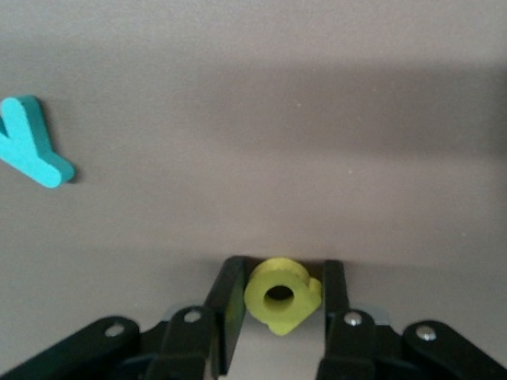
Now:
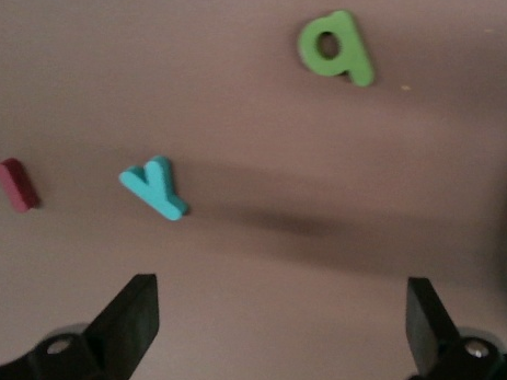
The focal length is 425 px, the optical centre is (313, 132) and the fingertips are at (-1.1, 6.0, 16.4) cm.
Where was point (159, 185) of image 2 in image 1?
[24, 136]
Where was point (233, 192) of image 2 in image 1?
[136, 136]
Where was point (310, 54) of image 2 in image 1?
out of view
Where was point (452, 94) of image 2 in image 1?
out of view
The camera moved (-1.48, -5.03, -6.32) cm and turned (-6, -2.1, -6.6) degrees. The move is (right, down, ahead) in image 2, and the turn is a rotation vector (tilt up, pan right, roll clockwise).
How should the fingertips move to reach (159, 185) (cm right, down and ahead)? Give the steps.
In image 1: (24, 136)
Lens distortion: small
Without the rotation = (24, 136) rotated by (6, 2.1, 6.6) degrees = (48, 60)
Disparity in y = 60 − 185 = -125 px
Pixels from centre = 60 − 132 = -72 px
Depth = (focal length × move down − pixels from centre × move ahead) / disparity = (425 × (-5.03) − (-72) × (-6.32)) / (-125) = (-2137.75 − 455.04) / (-125) = -2592.79 / (-125) = 20.7 cm
Right of the camera = (x − centre x) × depth / focal length = (159 − 313) × 20.7 / 425 = -7.5 cm
Down from the camera = (y − centre y) × depth / focal length = (185 − 132) × 20.7 / 425 = 2.6 cm
Offset = (right, down, depth) − fingertips = (-7.5, 2.6, 20.7) − (-1.1, 6.0, 16.4) = (-6.4, -3.4, 4.3) cm
Between the fingers? no
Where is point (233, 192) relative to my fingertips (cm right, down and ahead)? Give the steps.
In image 1: (136, 136)
Lens distortion: small
Without the rotation = (136, 136) rotated by (6, 2.1, 6.6) degrees = (156, 72)
Disparity in y = 72 − 192 = -120 px
Pixels from centre = 72 − 132 = -60 px
Depth = (focal length × move down − pixels from centre × move ahead) / disparity = (425 × (-5.03) − (-60) × (-6.32)) / (-120) = (-2137.75 − 379.2) / (-120) = -2516.95 / (-120) = 21.0 cm
Right of the camera = (x − centre x) × depth / focal length = (233 − 313) × 21.0 / 425 = -4.0 cm
Down from the camera = (y − centre y) × depth / focal length = (192 − 132) × 21.0 / 425 = 3.0 cm
Offset = (right, down, depth) − fingertips = (-4.0, 3.0, 21.0) − (-1.1, 6.0, 16.4) = (-2.9, -3.0, 4.6) cm
Between the fingers? no
